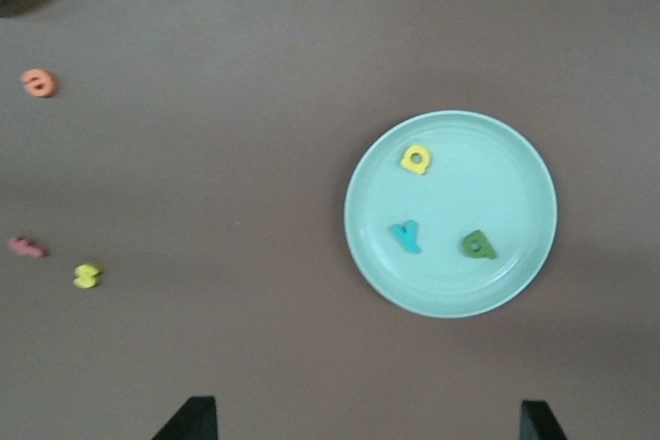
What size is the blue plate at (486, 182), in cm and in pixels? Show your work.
Physical size ≈ 19.9 cm
Edges: (344, 214), (556, 214)
Size in pixels = 556 - 344 = 212 px
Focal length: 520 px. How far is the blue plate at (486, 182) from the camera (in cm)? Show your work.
Depth = focal length · physical size / size in pixels = 520 · 19.9 / 212 = 48.8 cm
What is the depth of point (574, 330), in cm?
52.8
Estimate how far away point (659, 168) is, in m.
0.495
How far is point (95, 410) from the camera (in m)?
0.569
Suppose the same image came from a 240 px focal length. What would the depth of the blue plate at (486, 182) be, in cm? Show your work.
Depth = focal length · physical size / size in pixels = 240 · 19.9 / 212 = 22.5 cm
